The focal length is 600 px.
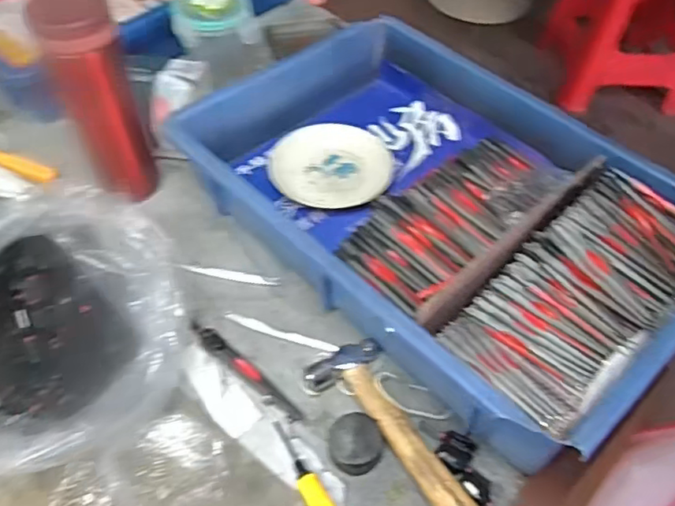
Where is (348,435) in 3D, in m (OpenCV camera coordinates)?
(0.008, 0.128, 0.418)

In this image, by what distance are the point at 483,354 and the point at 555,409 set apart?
67 mm

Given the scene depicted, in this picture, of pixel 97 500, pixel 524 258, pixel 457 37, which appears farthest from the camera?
pixel 457 37

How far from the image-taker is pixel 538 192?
54.9 cm

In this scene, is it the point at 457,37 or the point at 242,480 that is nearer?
the point at 242,480

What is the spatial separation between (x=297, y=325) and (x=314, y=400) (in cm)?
7.2

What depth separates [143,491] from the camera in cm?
40.0

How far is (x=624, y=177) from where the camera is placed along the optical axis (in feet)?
1.675

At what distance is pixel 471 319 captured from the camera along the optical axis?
0.494 m

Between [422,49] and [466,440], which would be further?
[422,49]

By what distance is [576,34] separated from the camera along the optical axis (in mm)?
1730

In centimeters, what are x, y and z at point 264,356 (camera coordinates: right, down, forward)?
(-5.8, 8.3, 48.1)

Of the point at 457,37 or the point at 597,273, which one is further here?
the point at 457,37

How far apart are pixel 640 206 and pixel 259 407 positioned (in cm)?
35.6

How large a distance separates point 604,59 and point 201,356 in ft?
5.356

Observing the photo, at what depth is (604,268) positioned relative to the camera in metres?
0.472

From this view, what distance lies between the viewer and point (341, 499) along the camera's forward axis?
0.406m

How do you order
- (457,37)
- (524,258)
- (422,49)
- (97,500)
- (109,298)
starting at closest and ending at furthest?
(97,500) < (109,298) < (524,258) < (422,49) < (457,37)

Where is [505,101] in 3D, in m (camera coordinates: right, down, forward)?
(0.173, -0.156, 0.605)

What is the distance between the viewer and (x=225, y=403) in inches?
17.76

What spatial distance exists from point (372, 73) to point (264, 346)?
0.370 metres

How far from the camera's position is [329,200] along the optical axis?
1.880 feet

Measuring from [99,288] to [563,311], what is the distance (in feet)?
1.175
